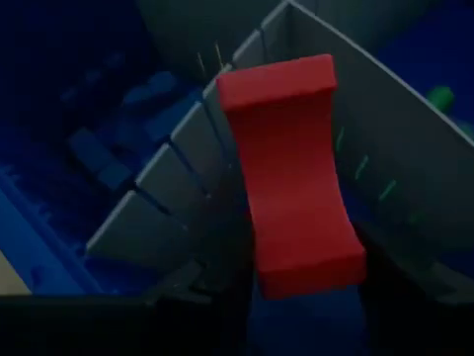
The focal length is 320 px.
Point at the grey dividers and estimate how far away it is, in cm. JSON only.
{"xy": [189, 167], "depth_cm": 21.2}
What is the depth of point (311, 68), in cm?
8.7
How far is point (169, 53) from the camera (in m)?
0.386
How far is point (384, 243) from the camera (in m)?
0.084
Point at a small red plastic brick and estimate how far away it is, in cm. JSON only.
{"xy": [291, 178], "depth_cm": 9.8}
